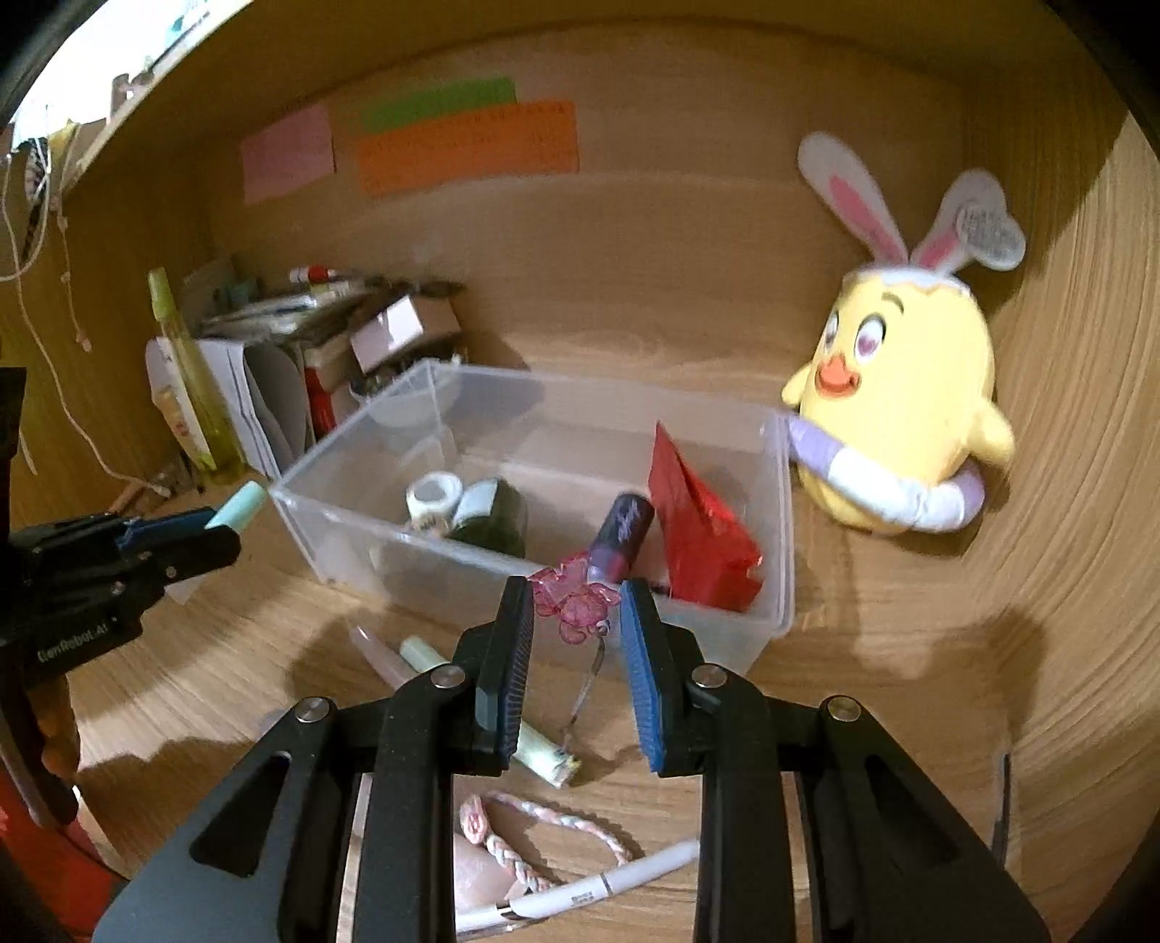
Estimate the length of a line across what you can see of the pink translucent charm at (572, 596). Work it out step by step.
Physical span ≈ 2.5 cm
Edge pixels: (549, 567), (603, 635)
Span in the image = √((603 − 549)² + (635 − 567)²) = 87 px
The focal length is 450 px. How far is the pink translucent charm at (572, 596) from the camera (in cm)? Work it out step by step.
Depth = focal length × physical span / span in the image = 450 × 2.5 / 87 = 12.9 cm
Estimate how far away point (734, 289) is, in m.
0.319
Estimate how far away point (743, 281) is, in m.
0.313
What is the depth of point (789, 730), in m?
0.063
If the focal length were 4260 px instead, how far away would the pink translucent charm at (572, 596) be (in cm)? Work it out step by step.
Depth = focal length × physical span / span in the image = 4260 × 2.5 / 87 = 122.4 cm
